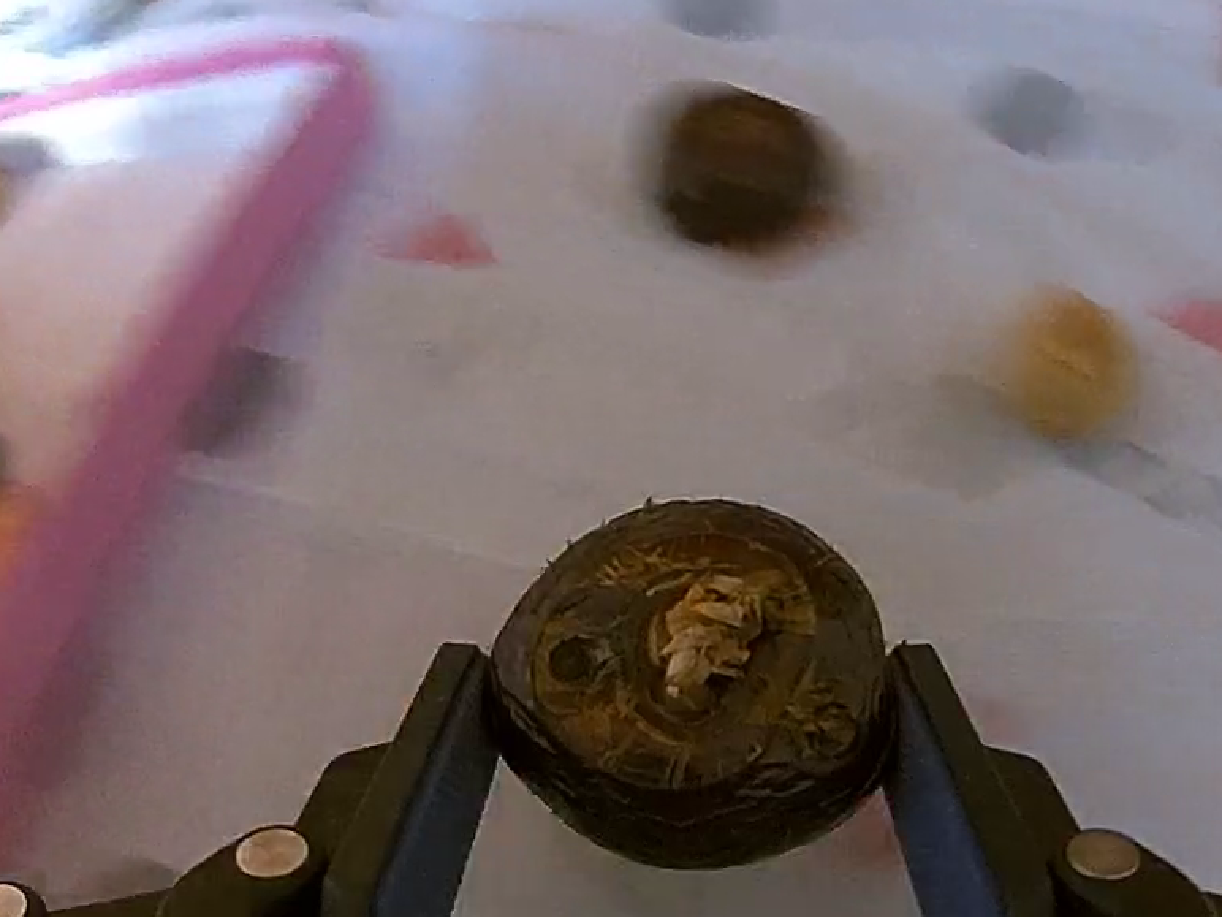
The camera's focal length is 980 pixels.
[INFO] width across the dark round fruit at (725, 768): 43 mm
[INFO] the small tan round fruit at (1069, 361)/the pink-rimmed shallow tray at (146, 254) closer to camera: The small tan round fruit
[INFO] lens-to-dark round fruit at (725, 768) distance: 94 mm
